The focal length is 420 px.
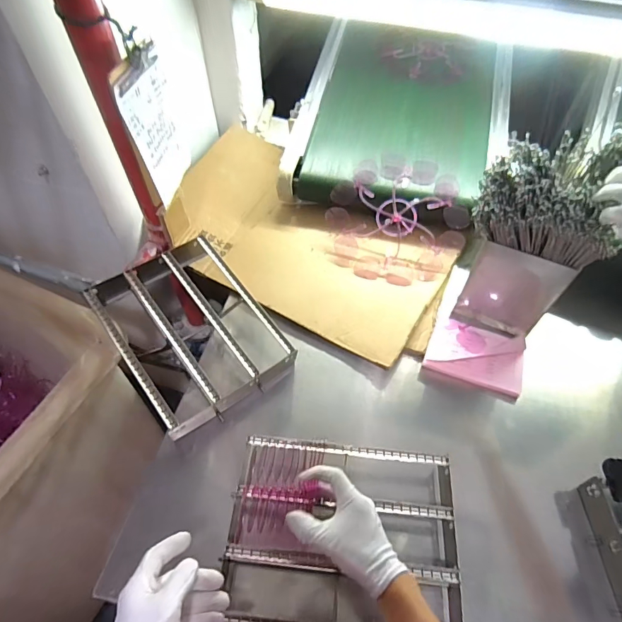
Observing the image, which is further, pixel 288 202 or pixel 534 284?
pixel 288 202

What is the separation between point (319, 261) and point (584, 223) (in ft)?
1.580

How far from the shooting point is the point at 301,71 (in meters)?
1.175

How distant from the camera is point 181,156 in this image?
77.5cm

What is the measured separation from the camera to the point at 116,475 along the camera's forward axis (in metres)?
0.917

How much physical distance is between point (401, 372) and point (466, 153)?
52.4 centimetres

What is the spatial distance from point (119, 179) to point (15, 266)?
26.6 centimetres

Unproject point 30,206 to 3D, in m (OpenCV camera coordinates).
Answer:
(-0.588, -0.216, 0.891)

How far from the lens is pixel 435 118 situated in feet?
3.251

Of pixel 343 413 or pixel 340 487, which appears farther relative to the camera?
pixel 343 413

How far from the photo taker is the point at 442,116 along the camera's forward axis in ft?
3.264

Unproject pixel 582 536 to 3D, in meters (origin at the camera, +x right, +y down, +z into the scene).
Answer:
(0.411, 0.342, 0.613)

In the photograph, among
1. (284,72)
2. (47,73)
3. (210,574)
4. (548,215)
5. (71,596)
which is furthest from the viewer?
(284,72)

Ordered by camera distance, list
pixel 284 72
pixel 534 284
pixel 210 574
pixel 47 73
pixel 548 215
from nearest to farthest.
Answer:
pixel 210 574 < pixel 548 215 < pixel 47 73 < pixel 534 284 < pixel 284 72

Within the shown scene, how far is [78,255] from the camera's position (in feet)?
3.168

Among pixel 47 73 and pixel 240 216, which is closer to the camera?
pixel 47 73

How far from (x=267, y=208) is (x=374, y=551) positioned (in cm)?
77.0

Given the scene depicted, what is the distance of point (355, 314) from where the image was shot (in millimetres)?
816

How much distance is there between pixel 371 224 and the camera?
2.960 ft

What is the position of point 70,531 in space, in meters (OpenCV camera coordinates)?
(-0.491, 0.453, 0.830)

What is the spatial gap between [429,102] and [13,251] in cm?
107.9

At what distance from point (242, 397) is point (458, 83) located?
2.995ft

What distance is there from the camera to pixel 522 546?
87.2cm
